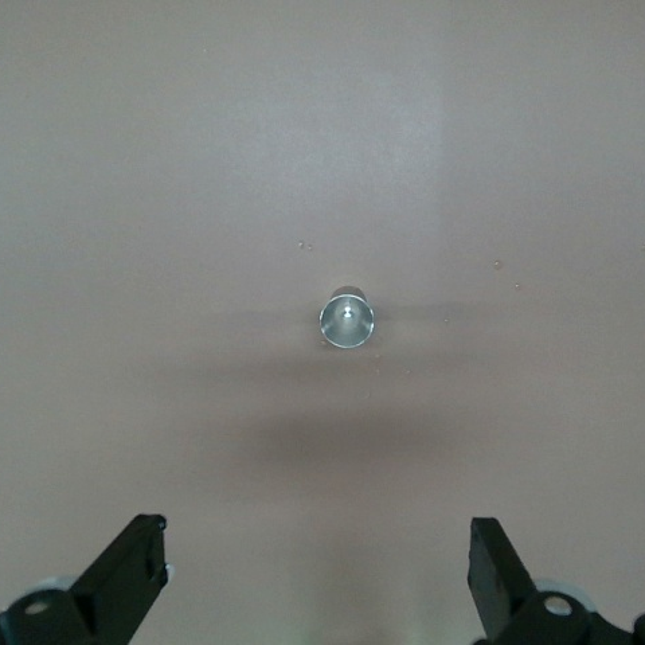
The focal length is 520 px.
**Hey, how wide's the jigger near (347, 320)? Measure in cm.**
5 cm.

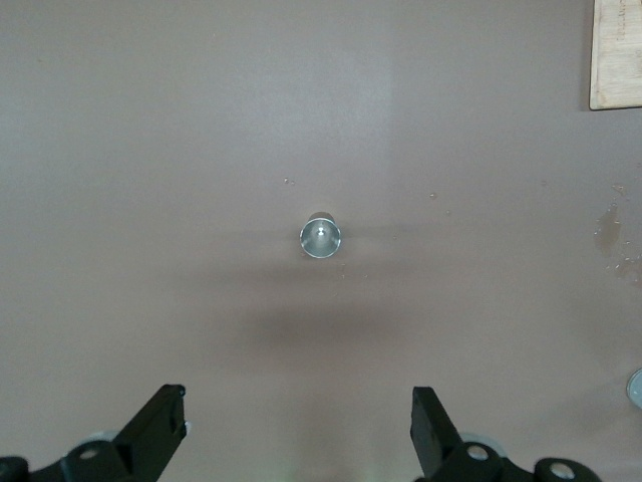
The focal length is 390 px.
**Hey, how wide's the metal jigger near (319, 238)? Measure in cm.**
6 cm.

